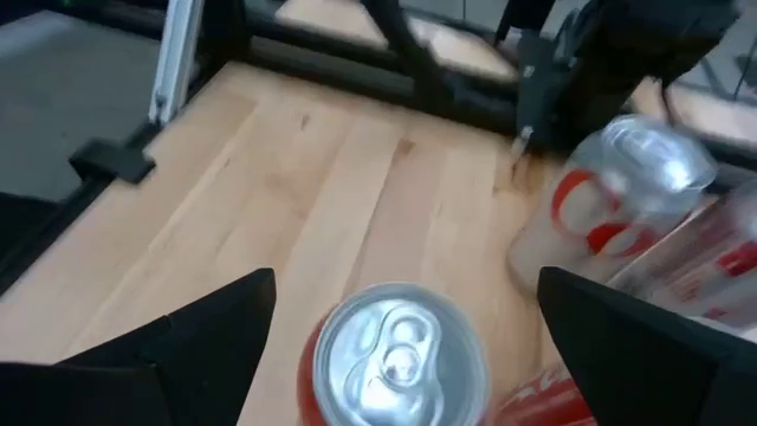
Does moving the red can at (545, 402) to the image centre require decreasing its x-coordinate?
yes

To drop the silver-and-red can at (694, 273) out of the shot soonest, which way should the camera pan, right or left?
left

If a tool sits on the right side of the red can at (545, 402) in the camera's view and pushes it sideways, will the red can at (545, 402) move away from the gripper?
no

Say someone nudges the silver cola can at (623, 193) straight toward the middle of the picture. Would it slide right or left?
left

